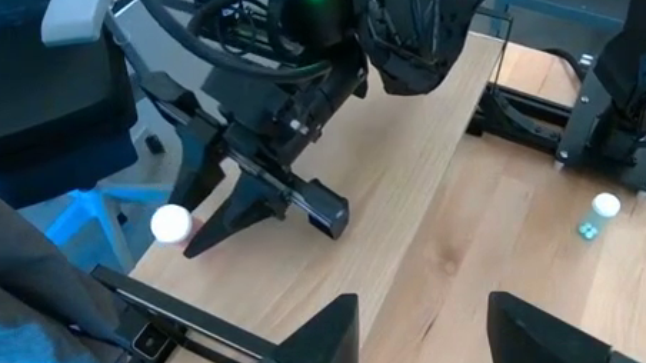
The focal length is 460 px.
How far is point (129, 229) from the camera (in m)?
1.468
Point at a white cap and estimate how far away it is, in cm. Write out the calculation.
Position in the image: (173, 222)
Edge pixels: (171, 205), (171, 243)
Apparent size = 243 - 205 = 38 px
Actual size ≈ 2.6 cm
Depth = focal length * actual size / apparent size = 460 * 2.6 / 38 = 31.5 cm
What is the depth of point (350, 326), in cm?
8.7
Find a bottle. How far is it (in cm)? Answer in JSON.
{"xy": [605, 205], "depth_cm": 50.2}
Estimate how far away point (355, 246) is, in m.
0.383
